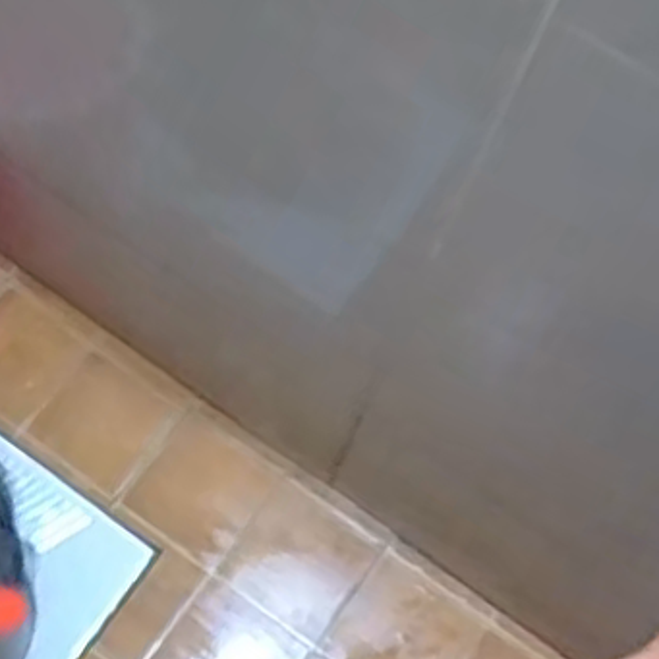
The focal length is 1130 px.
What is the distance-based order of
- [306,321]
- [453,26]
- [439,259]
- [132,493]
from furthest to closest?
[132,493] > [306,321] > [439,259] > [453,26]

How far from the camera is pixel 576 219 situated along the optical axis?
2.535ft

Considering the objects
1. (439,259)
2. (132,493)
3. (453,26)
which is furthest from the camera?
(132,493)

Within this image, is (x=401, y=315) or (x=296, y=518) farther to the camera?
(x=296, y=518)

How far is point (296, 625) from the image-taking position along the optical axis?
4.369 ft

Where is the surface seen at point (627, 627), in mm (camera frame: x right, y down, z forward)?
(298, 299, 1163)

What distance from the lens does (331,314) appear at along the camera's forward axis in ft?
3.39

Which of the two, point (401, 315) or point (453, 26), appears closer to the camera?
point (453, 26)

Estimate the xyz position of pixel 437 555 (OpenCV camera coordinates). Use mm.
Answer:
(129, 271, 1369)

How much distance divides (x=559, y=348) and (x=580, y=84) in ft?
0.95

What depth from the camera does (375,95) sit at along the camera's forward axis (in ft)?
2.54

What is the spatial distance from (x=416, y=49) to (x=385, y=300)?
0.30m

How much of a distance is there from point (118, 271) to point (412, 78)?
0.57m

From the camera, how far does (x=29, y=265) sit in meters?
1.40

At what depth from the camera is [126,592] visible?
1.33m

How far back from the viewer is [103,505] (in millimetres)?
1354

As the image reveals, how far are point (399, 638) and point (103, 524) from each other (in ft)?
1.23

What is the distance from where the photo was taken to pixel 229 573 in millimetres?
1354

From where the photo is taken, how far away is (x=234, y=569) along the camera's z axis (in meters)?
1.36

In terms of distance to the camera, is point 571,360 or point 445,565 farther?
point 445,565

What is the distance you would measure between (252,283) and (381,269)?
179 mm

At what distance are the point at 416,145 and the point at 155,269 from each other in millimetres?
450

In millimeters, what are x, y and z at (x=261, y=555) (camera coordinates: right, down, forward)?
(-82, 275, 1372)
